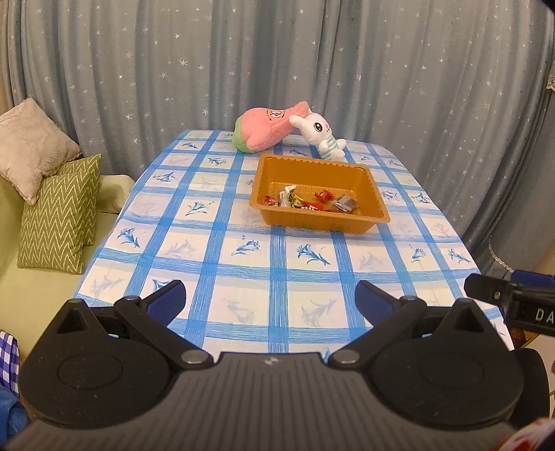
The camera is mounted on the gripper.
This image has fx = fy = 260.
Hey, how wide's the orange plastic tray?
roughly 273 millimetres

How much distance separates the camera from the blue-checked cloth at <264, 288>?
I'd say 400 millimetres.

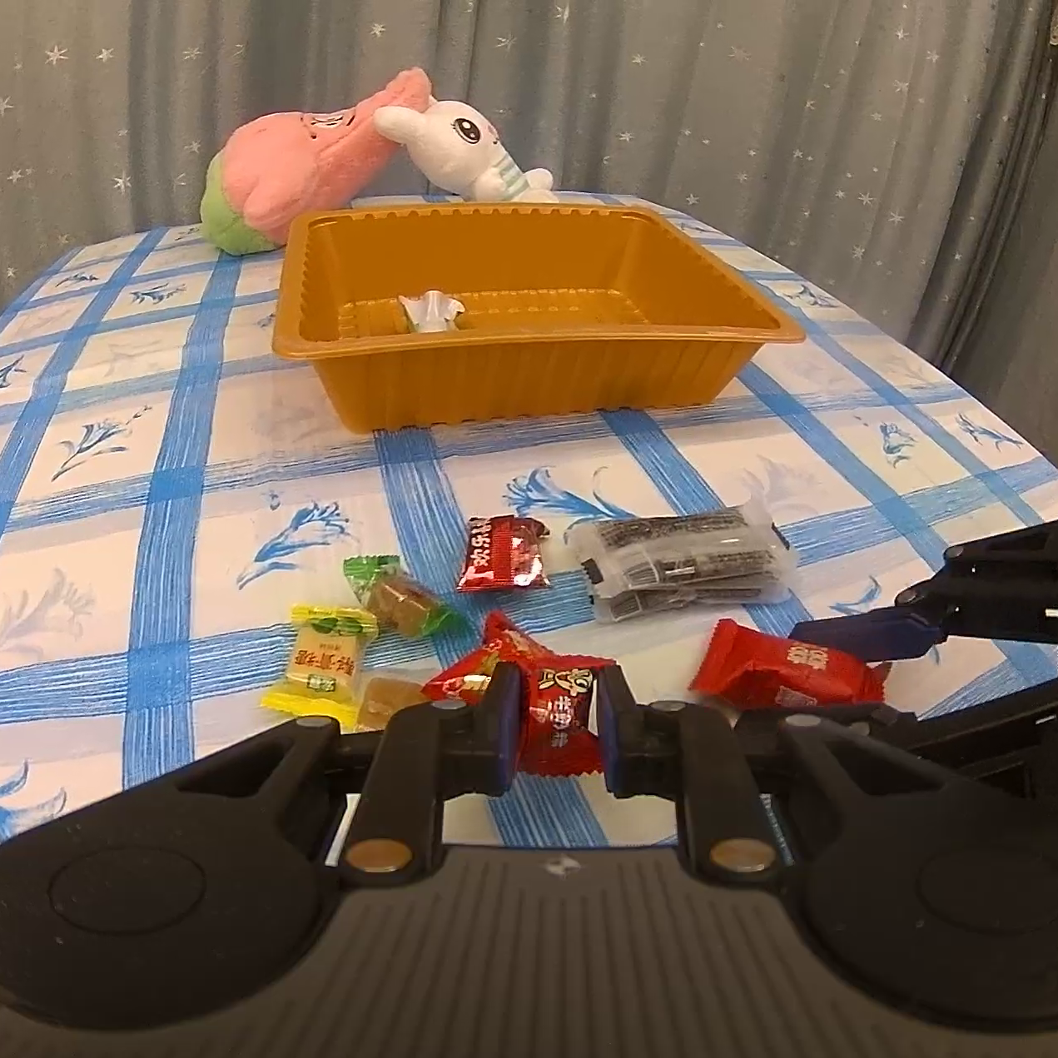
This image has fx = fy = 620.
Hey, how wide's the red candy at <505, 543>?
roughly 28 millimetres

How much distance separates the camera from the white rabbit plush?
I'd say 459 millimetres.

